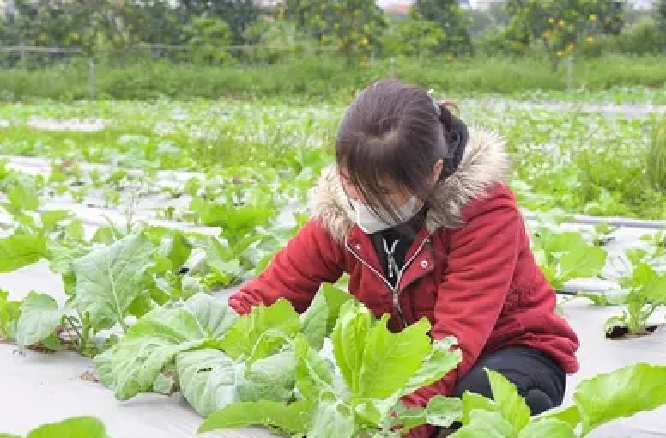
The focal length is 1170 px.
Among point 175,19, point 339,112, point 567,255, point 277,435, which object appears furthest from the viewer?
point 175,19

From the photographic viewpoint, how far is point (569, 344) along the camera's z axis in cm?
239

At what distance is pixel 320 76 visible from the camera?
2251cm

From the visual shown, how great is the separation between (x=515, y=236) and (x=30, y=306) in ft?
3.38

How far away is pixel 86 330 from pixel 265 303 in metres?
0.40

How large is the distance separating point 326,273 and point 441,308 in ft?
1.10

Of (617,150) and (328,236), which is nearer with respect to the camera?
(328,236)

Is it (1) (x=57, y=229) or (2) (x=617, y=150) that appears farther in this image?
(2) (x=617, y=150)

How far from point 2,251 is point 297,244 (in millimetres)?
633

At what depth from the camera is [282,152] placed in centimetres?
825

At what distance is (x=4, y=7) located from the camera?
1330 inches

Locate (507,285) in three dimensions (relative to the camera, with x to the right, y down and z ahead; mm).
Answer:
(333, 129, 2257)

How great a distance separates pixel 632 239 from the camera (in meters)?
4.41

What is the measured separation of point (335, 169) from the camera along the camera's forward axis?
7.76ft

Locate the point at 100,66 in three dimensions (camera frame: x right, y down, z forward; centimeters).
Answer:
(-476, -313, 2384)

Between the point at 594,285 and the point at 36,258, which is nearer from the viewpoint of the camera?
the point at 36,258

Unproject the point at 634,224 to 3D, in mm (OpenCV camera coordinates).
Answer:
(1184, 22, 4682)

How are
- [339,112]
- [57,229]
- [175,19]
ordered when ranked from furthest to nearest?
[175,19] > [339,112] > [57,229]

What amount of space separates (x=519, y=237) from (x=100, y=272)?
2.77ft

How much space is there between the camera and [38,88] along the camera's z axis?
71.2ft

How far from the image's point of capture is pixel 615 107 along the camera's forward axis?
16.9 m

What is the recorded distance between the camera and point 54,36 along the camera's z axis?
82.3ft

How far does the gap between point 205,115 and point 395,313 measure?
12974 millimetres
